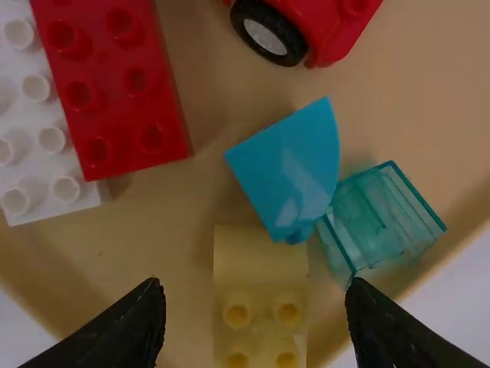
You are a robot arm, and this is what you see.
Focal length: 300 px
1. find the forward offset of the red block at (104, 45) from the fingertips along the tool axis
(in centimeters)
approx. 2.5 cm
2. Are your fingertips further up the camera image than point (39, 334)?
yes
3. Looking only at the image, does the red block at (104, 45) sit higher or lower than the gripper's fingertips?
higher
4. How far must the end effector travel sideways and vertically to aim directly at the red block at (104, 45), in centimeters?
4.3 cm to the left, 7.2 cm up
